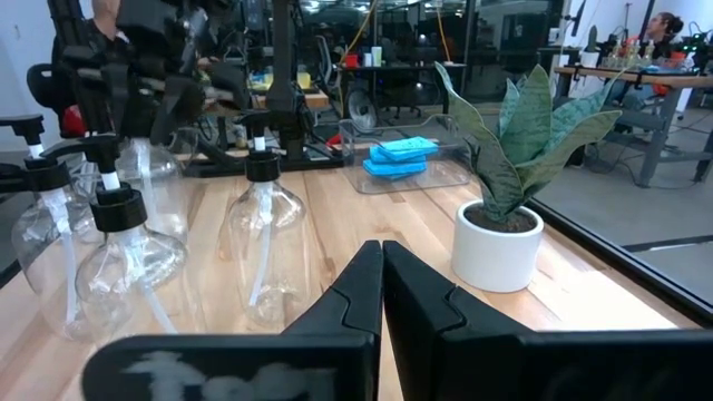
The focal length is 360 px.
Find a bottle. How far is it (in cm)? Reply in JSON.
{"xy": [265, 222], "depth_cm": 31.1}
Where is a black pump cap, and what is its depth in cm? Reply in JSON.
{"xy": [117, 207], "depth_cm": 22.8}
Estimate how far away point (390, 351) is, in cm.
32.9
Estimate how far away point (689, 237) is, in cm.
210.5
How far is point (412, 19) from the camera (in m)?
4.117
